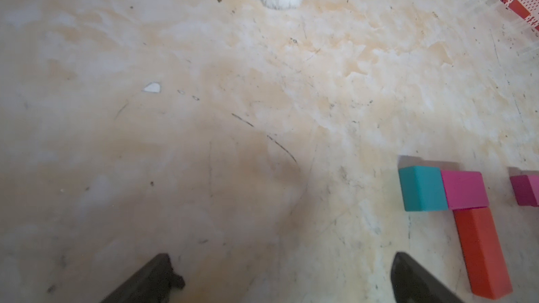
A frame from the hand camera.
- Would the red-orange block seen at (488, 276) go between two walls 0.07 m apart? (Y/N)
- Y
- How wide must the gripper open to fit around the teal block seen at (423, 188)?
- ~0.032 m
- distance camera the magenta block seen at (463, 184)
- ~0.188 m
- distance from camera to the red-orange block seen at (488, 276)?
- ~0.172 m
